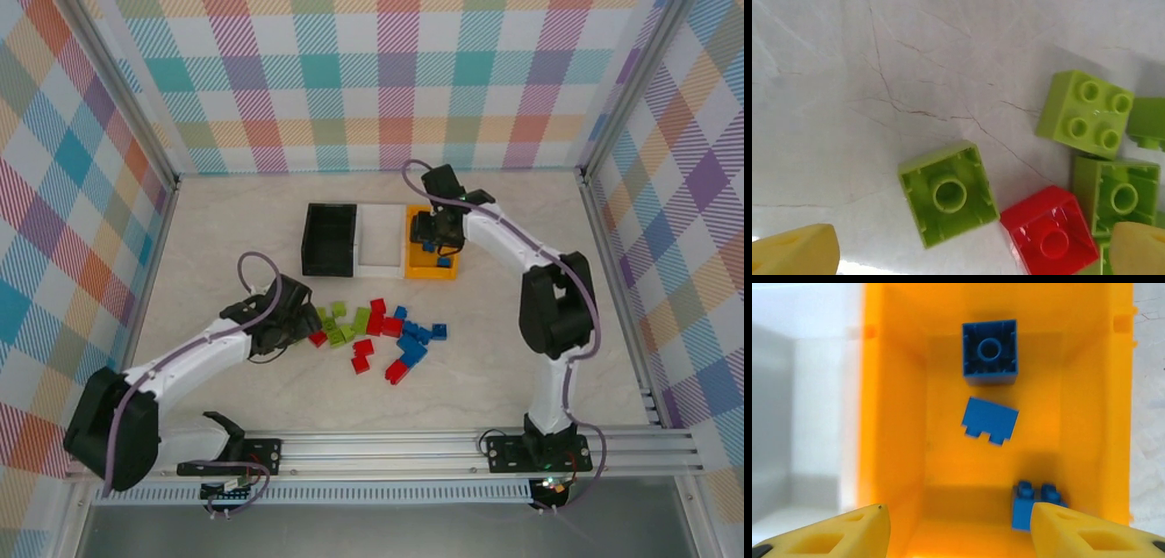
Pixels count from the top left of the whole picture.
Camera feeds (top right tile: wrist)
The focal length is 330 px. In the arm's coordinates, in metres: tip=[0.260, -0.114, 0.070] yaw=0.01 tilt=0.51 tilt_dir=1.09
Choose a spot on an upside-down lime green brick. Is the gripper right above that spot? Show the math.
Upside-down lime green brick: pixel (949, 193)
Spot straight below the gripper: (950, 207)
Offset right in the image ≈ 0.001 m
Offset up in the image ≈ 0.004 m
Image right, in the arm's axes = (cos(yaw), sin(yaw)) = (cos(0.01), sin(0.01)) = (1.000, 0.010)
Image up, in the arm's axes = (-sin(yaw), cos(yaw)) = (-0.010, 1.000)
Move = offset right × image right + offset up × image up = 0.001 × (1.000, 0.010) + 0.004 × (-0.010, 1.000) = (0.001, 0.004) m
New position = tip + move = (0.260, -0.114) + (0.001, 0.004) = (0.261, -0.110) m
Length of the move = √(0.001² + 0.004²) = 0.004 m
Lined up (within 0.02 m)? 0.004 < 0.02, so yes
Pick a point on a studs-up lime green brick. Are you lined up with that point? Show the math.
Studs-up lime green brick: pixel (1085, 114)
Spot straight below the gripper: (950, 207)
Offset right in the image ≈ 0.059 m
Offset up in the image ≈ 0.035 m
Image right, in the arm's axes = (cos(yaw), sin(yaw)) = (cos(0.01), sin(0.01)) = (1.000, 0.010)
Image up, in the arm's axes = (-sin(yaw), cos(yaw)) = (-0.010, 1.000)
Move = offset right × image right + offset up × image up = 0.059 × (1.000, 0.010) + 0.035 × (-0.010, 1.000) = (0.059, 0.036) m
New position = tip + move = (0.260, -0.114) + (0.059, 0.036) = (0.319, -0.078) m
Length of the move = √(0.059² + 0.036²) = 0.069 m
Lined up (within 0.02 m)? 0.069 ≥ 0.02, so no
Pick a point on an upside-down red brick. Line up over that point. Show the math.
Upside-down red brick: pixel (1051, 237)
Spot straight below the gripper: (950, 207)
Offset right in the image ≈ 0.044 m
Offset up in the image ≈ -0.015 m
Image right, in the arm's axes = (cos(yaw), sin(yaw)) = (cos(0.01), sin(0.01)) = (1.000, 0.010)
Image up, in the arm's axes = (-sin(yaw), cos(yaw)) = (-0.010, 1.000)
Move = offset right × image right + offset up × image up = 0.044 × (1.000, 0.010) + (-0.015) × (-0.010, 1.000) = (0.044, -0.015) m
New position = tip + move = (0.260, -0.114) + (0.044, -0.015) = (0.304, -0.129) m
Length of the move = √(0.044² + (-0.015)²) = 0.046 m
Lined up before the move (within 0.02 m)? 0.046 ≥ 0.02, so no
